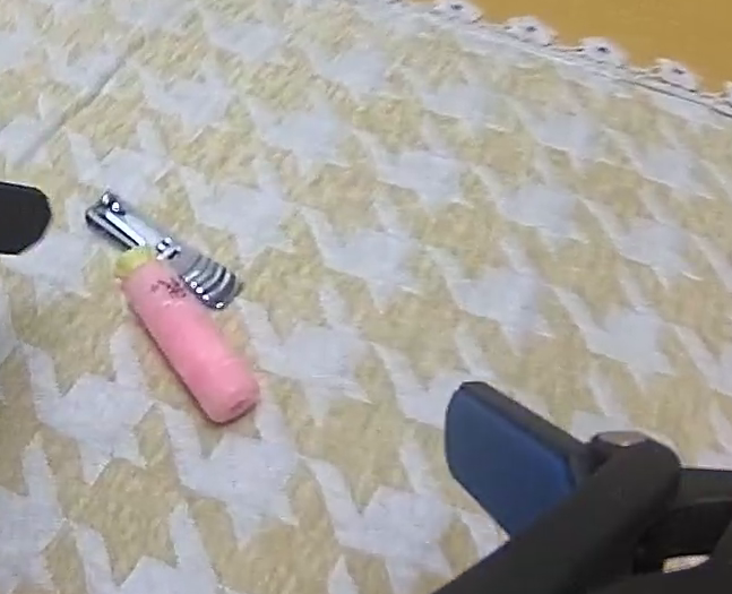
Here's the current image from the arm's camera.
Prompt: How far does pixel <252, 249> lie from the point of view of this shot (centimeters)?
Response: Approximately 27.7 cm.

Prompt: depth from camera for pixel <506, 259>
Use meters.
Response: It's roughly 0.288 m from the lens.

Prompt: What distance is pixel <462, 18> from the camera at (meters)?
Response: The camera is 0.362 m from pixel <462, 18>.

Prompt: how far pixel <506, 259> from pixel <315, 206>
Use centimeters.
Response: About 6.9 cm apart.

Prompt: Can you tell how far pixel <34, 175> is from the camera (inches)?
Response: The camera is 11.1 in from pixel <34, 175>.

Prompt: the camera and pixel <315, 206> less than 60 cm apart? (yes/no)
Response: yes

